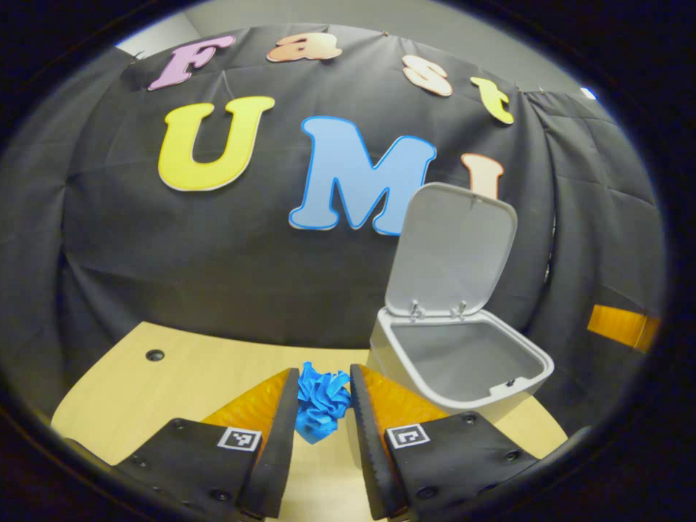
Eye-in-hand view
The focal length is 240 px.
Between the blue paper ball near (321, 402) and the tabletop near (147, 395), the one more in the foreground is the blue paper ball.
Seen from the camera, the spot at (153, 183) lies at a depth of 416 mm.
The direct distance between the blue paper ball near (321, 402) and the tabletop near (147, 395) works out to 483 mm.
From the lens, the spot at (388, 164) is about 536 mm away.
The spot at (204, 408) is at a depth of 304 mm.
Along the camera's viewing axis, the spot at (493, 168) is 605 mm out.
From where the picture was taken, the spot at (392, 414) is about 82 mm away.
